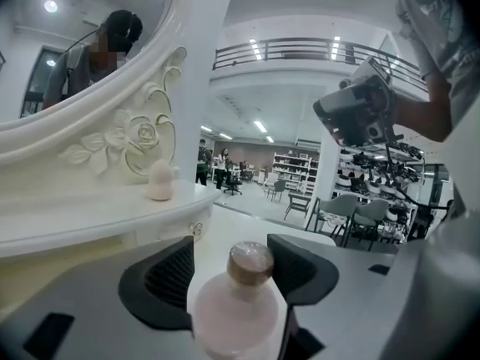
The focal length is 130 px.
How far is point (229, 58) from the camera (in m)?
2.325
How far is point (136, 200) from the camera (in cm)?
14.8
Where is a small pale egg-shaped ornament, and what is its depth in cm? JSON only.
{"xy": [160, 181], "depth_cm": 15.8}
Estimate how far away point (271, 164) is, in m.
4.920
